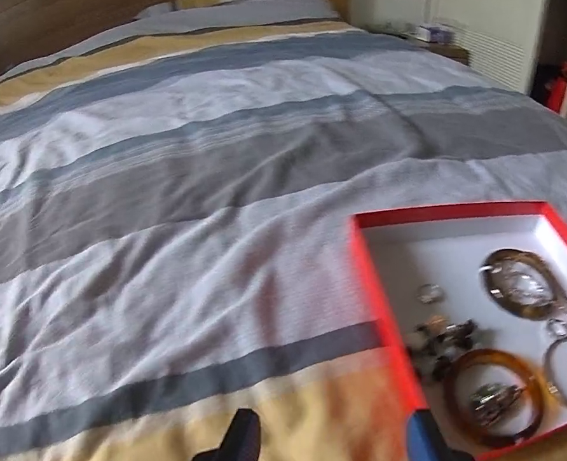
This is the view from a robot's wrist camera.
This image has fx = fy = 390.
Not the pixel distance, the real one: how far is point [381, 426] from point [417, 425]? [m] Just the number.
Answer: 0.130
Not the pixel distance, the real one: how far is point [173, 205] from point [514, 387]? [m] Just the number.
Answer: 0.360
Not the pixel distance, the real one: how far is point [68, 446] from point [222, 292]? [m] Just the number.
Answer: 0.166
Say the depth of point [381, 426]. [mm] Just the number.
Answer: 209
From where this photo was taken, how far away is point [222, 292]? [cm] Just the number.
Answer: 30.4
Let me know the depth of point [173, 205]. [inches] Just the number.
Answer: 16.1
